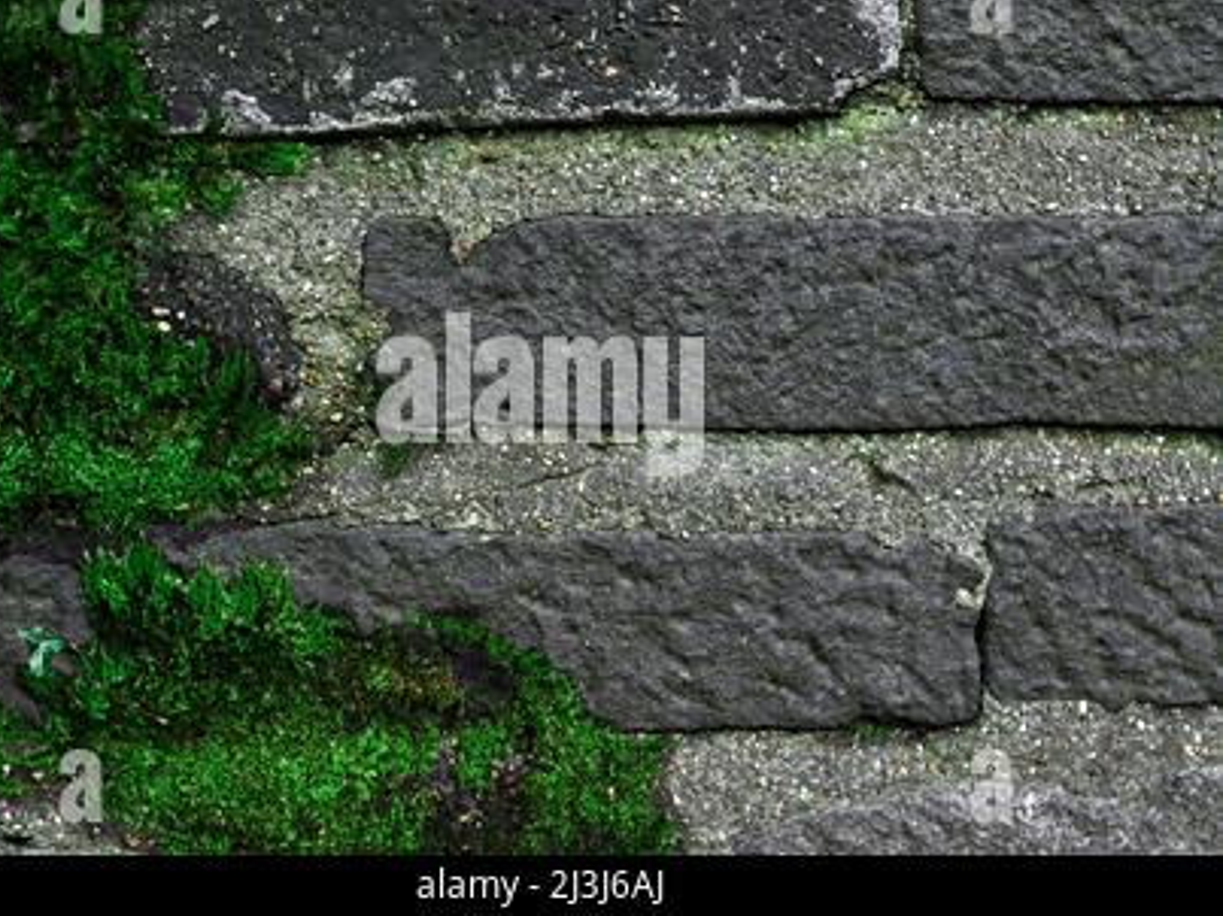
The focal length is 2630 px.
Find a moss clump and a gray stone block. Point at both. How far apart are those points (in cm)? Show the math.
Moss clump: pixel (335, 726), depth ≈ 67.3 cm
Gray stone block: pixel (672, 614), depth ≈ 67.3 cm
Offset across the image ≈ 9.1 cm
Depth offset = 67.3 − 67.3 = 0.0 cm
Total distance = √(offset across the image² + depth offset²) = √(9.1² + 0.0²) = 9.1 cm
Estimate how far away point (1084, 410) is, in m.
0.668
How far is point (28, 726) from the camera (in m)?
0.674
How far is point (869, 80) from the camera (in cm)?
66.6
